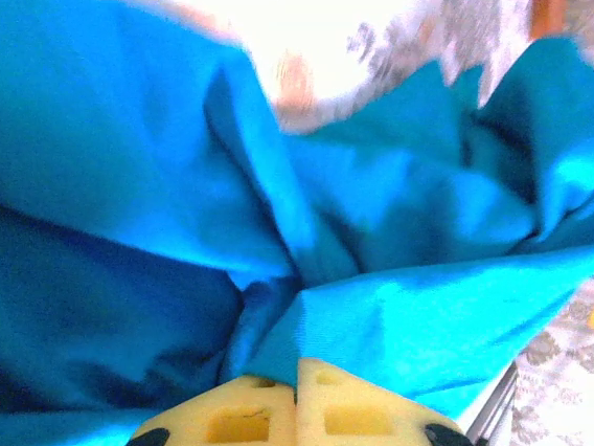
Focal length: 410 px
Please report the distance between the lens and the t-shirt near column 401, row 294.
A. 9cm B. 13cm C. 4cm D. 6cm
B.
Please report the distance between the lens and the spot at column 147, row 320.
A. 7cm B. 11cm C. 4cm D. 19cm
B.
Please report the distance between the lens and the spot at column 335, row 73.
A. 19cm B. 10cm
A.
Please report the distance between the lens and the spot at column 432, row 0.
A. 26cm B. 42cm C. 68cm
A.
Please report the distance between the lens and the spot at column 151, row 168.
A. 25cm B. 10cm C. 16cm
B.
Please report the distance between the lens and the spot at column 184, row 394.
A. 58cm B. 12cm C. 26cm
B.
